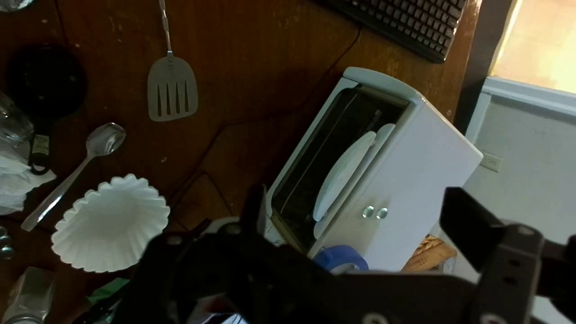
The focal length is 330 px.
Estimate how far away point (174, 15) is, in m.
0.457
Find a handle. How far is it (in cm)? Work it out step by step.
Location: (48, 203)
Edges: (23, 229), (92, 157)
Apparent span = √((92 - 23)² + (229 - 157)²) = 100 px
Actual span ≈ 14.3 cm
Depth = focal length · actual span / apparent span = 330 · 14.3 / 100 = 47.2 cm
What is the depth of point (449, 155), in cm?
52.2
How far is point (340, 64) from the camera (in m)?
0.604
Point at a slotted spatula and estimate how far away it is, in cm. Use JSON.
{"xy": [173, 91], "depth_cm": 47.9}
